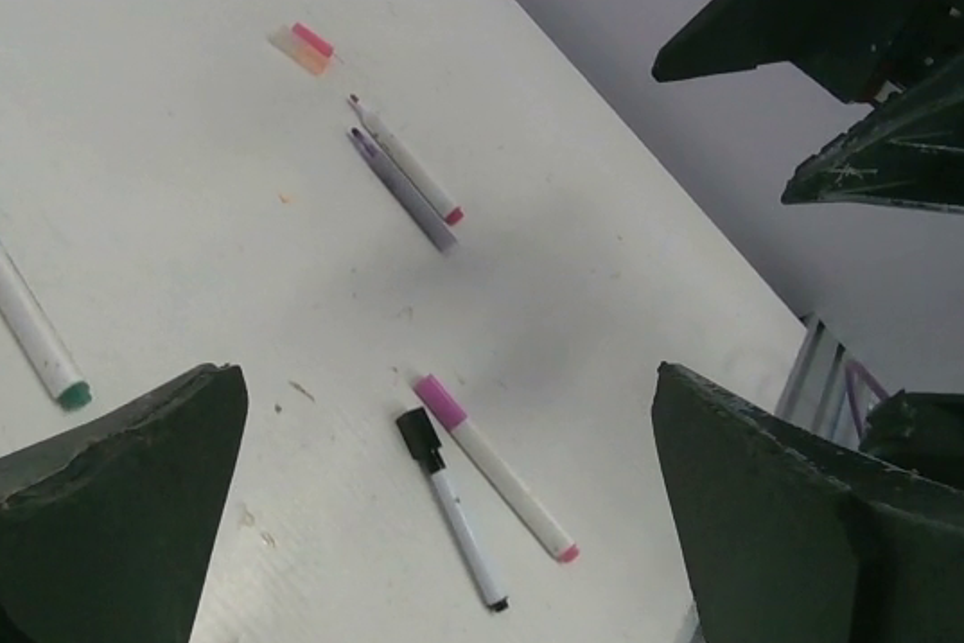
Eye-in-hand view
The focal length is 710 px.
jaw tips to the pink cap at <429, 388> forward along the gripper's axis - 4.7 inches.
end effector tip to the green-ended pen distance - 8.7 inches.
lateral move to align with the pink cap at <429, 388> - 0.4 inches to the left.
